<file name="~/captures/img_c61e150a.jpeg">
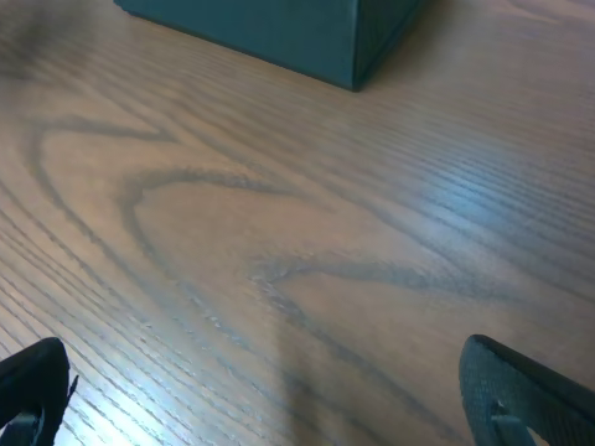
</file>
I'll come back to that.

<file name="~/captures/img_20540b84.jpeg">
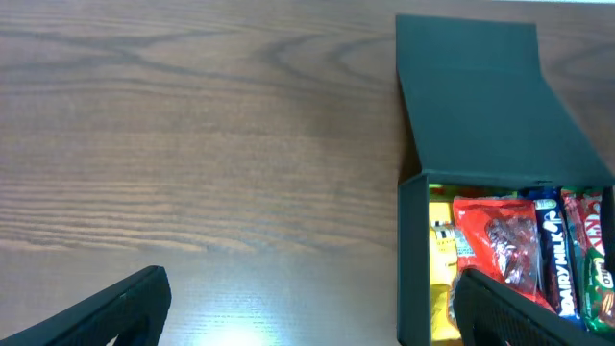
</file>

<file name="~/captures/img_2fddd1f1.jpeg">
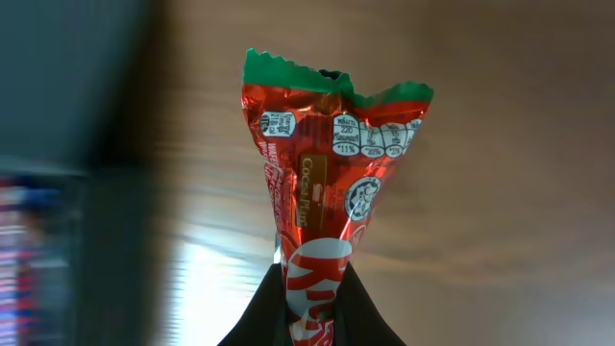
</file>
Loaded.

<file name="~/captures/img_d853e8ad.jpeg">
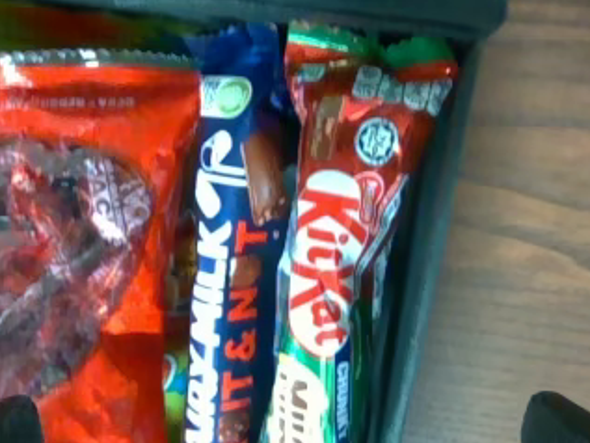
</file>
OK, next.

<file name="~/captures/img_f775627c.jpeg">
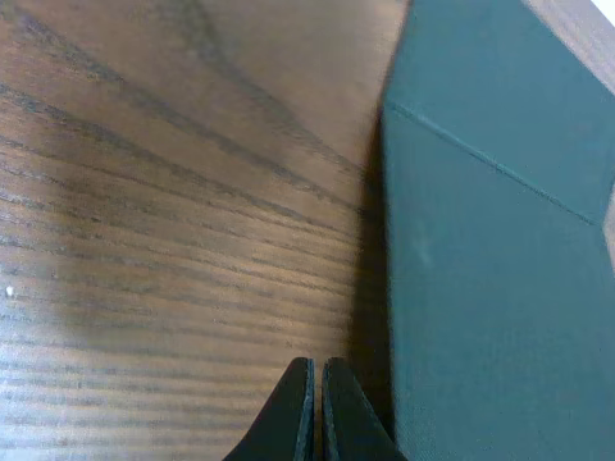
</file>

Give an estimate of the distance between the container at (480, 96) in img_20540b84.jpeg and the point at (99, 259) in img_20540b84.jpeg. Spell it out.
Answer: Four hundred ninety-nine millimetres.
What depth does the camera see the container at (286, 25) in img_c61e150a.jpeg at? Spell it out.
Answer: Two hundred twenty-three millimetres.
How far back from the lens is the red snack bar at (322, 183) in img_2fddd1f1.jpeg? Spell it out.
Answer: Sixty-seven millimetres.
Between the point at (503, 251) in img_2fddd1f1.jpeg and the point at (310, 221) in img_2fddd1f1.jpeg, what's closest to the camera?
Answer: The point at (310, 221) in img_2fddd1f1.jpeg.
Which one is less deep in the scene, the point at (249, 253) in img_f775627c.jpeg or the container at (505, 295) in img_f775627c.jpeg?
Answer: The point at (249, 253) in img_f775627c.jpeg.
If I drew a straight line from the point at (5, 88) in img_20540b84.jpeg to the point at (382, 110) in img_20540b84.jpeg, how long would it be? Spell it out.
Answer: Four hundred eighty-four millimetres.
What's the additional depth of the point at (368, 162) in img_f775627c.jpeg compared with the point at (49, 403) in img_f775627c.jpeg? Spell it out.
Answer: Forty-five millimetres.
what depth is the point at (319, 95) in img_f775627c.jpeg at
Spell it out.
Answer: One hundred forty-eight millimetres.
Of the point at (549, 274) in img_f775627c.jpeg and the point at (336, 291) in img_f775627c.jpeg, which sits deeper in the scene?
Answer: The point at (549, 274) in img_f775627c.jpeg.
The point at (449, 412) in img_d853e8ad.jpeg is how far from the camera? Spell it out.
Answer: Two hundred nineteen millimetres.
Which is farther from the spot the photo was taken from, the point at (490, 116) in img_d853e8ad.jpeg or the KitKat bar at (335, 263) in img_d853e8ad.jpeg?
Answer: The point at (490, 116) in img_d853e8ad.jpeg.
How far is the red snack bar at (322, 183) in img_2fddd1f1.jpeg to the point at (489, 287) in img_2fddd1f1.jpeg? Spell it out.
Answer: Two hundred twenty-eight millimetres.
